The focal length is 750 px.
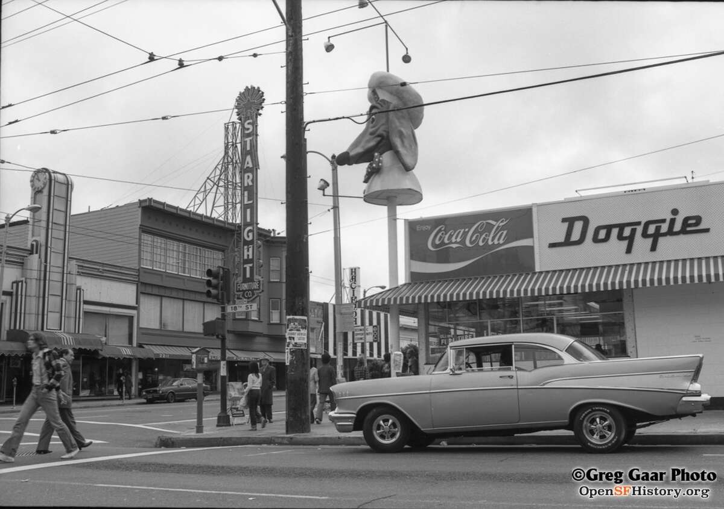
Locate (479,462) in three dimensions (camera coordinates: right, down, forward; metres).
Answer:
(1.57, 2.79, 10.05)

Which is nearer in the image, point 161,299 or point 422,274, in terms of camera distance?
point 422,274

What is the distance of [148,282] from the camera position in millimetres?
43812

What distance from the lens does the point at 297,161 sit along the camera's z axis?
15391 mm

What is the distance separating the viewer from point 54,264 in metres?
37.5

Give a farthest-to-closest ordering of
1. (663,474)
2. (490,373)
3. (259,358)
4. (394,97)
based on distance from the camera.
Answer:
(259,358) > (394,97) > (490,373) > (663,474)

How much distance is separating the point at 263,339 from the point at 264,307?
220 cm

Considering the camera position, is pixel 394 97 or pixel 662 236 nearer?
pixel 662 236

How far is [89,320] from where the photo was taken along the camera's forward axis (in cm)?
4019

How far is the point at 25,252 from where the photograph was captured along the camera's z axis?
1449 inches

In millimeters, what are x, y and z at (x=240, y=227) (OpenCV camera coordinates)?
(-7576, -1654, 46906)

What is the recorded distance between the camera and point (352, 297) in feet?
85.6

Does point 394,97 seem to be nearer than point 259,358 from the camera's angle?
Yes

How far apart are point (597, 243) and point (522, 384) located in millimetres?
8137

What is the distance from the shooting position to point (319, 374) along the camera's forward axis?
1780cm

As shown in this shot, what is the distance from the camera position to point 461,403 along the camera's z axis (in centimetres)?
1125

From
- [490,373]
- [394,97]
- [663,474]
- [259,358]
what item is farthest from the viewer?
[259,358]

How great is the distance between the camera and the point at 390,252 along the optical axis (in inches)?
805

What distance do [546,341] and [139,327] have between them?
116ft

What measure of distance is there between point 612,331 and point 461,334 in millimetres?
3825

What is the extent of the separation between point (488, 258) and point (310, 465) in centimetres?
1022

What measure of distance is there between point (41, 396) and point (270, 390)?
686 centimetres

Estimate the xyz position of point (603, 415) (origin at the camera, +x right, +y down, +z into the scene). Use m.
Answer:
(3.35, 2.24, 10.46)
